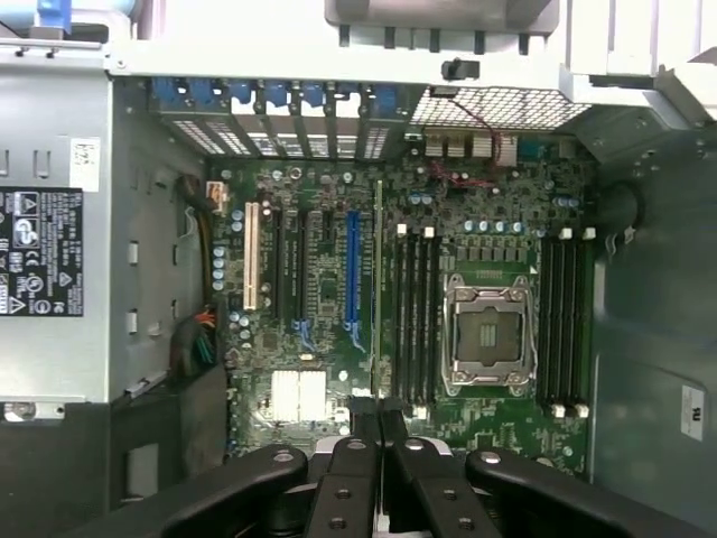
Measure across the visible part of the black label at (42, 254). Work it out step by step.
Real span ≈ 6.3 cm
Endpoints: (42, 188), (42, 316)
Apparent span = 316 - 188 = 128 px
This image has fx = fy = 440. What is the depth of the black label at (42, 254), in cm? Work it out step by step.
Depth = focal length × real span / apparent span = 440 × 6.3 / 128 = 21.7 cm
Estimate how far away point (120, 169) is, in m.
0.23
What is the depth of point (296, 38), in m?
0.38
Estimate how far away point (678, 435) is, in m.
0.28
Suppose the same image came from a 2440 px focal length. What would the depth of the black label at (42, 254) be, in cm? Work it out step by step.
Depth = focal length × real span / apparent span = 2440 × 6.3 / 128 = 120.1 cm
